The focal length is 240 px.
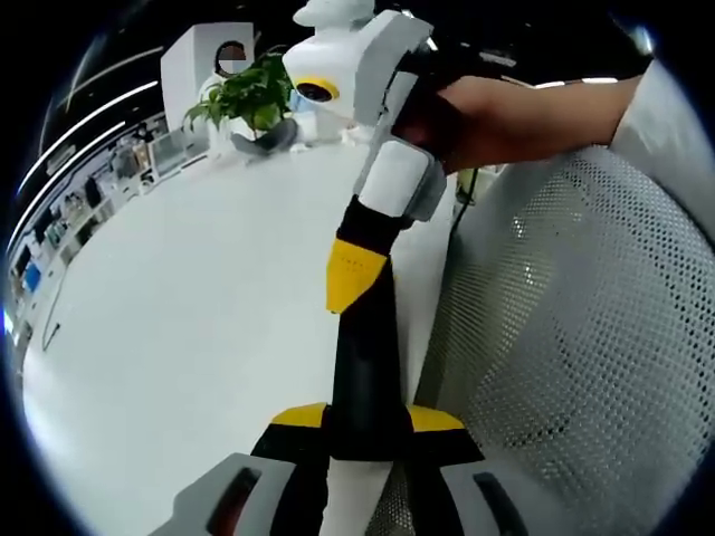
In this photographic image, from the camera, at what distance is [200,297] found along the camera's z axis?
18.1 cm

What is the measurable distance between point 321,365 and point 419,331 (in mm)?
70

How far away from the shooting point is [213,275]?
0.20 metres

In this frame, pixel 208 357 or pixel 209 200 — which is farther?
pixel 209 200

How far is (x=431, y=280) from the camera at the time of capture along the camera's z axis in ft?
0.63

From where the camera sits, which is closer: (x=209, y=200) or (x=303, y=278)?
(x=303, y=278)

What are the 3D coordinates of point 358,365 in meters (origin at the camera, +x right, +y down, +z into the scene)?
(-0.007, 0.041, 0.119)

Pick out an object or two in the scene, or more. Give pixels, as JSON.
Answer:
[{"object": "white pillar", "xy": [194, 73]}, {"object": "leafy green potted plant", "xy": [240, 102]}]

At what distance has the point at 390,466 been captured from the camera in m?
0.10

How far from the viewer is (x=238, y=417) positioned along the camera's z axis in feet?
0.38

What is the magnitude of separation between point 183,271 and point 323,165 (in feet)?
1.01

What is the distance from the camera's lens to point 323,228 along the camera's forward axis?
9.67 inches

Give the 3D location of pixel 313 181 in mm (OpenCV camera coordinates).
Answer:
(-91, -169, 339)

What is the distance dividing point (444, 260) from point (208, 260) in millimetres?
248

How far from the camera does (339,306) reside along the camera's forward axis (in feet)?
0.46

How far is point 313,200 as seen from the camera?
29.3cm

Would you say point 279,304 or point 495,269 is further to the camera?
point 279,304

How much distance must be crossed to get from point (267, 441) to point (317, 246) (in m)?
0.18
